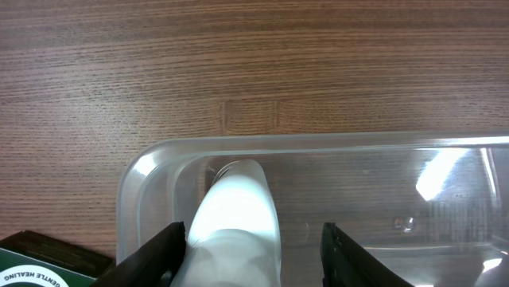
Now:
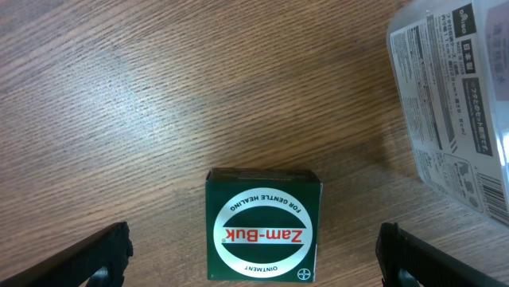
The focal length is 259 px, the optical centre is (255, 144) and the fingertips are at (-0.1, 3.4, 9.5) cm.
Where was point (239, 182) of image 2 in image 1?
[24, 254]
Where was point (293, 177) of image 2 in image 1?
[80, 264]
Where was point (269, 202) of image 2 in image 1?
[41, 281]
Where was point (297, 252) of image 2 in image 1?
out of view
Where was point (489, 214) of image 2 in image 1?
out of view
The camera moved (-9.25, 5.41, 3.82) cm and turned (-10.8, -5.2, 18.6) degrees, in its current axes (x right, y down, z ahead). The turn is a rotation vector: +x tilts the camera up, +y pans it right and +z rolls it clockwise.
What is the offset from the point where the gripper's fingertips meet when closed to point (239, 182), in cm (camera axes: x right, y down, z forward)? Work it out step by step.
Match in image 1: (24, 254)
Lens distortion: small
Corrected for the turn = (24, 254) rotated by (10.8, 5.2, -18.6) degrees = (110, 250)
Disparity in x = 110 - 239 = -129 px
Pixels from centre = 110 - 255 = -145 px
Depth = (focal length · move right - pixels from centre · move ahead) / disparity = (259 · (-9.25) - (-145) · 3.82) / (-129) = (-2395.75 - (-553.9)) / (-129) = -1841.85 / (-129) = 14.3 cm
Right of the camera = (x - centre x) · depth / focal length = (239 - 255) · 14.3 / 259 = -0.9 cm
Down from the camera = (y - centre y) · depth / focal length = (182 - 144) · 14.3 / 259 = 2.1 cm
From the fingertips = (right, down, depth) - fingertips = (-0.9, 2.1, 14.3) - (-0.1, 3.4, 9.5) = (-0.8, -1.3, 4.8) cm
Is that point where the fingertips would close? no
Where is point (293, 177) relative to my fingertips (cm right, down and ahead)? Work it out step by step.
Match in image 1: (80, 264)
Lens distortion: small
Corrected for the turn = (80, 264) rotated by (10.8, 5.2, -18.6) degrees = (157, 244)
Disparity in x = 157 - 293 = -136 px
Pixels from centre = 157 - 255 = -98 px
Depth = (focal length · move right - pixels from centre · move ahead) / disparity = (259 · (-9.25) - (-98) · 3.82) / (-136) = (-2395.75 - (-374.36)) / (-136) = -2021.39 / (-136) = 14.9 cm
Right of the camera = (x - centre x) · depth / focal length = (293 - 255) · 14.9 / 259 = 2.2 cm
Down from the camera = (y - centre y) · depth / focal length = (177 - 144) · 14.9 / 259 = 1.9 cm
From the fingertips = (right, down, depth) - fingertips = (2.2, 1.9, 14.9) - (-0.1, 3.4, 9.5) = (2.3, -1.5, 5.4) cm
Is that point where the fingertips would close? no
